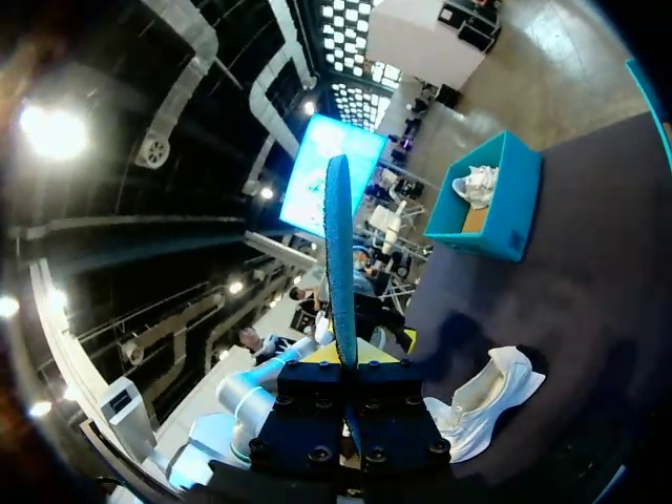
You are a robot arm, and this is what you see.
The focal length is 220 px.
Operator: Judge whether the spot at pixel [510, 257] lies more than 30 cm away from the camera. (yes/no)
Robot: Yes
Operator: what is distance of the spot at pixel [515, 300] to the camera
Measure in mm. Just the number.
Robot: 383
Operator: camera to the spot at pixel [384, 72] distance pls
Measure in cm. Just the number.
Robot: 476.2
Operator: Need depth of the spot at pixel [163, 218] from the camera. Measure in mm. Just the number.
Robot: 3241
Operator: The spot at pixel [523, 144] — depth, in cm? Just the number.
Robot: 37.6
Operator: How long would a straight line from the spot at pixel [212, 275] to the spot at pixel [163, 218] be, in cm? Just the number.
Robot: 234.9
